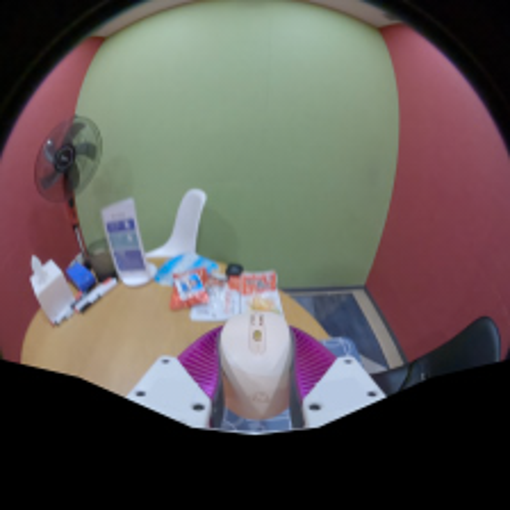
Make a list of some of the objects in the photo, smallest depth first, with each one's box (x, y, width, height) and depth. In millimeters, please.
white sign stand: [102, 198, 55, 89]; 371 mm
marker pen: [75, 278, 43, 34]; 380 mm
orange snack packet: [171, 269, 38, 41]; 402 mm
small black round object: [225, 262, 19, 16]; 491 mm
blue plastic packet: [155, 253, 64, 34]; 531 mm
white chair: [146, 189, 61, 68]; 909 mm

